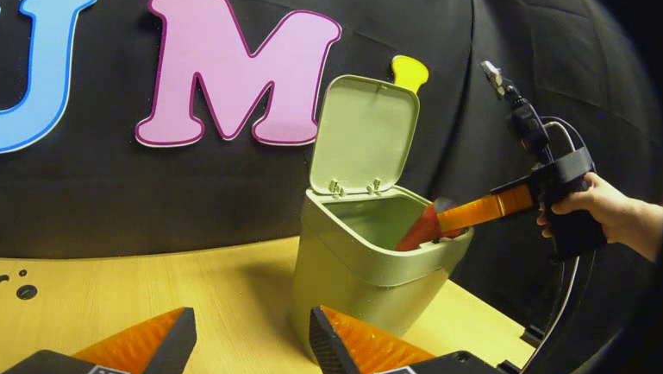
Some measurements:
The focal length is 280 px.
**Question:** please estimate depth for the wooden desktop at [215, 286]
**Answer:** 46.8 cm

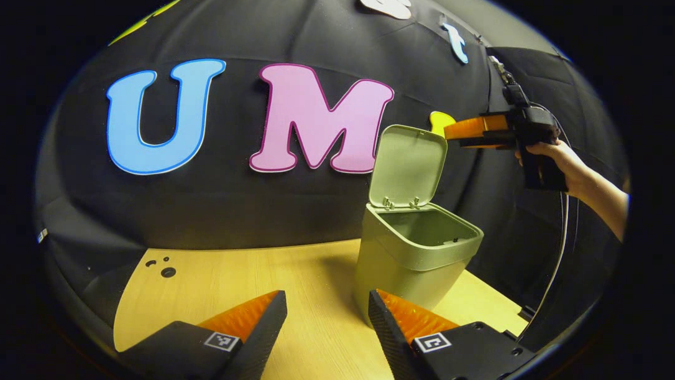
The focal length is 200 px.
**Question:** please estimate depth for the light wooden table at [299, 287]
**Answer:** 44.3 cm

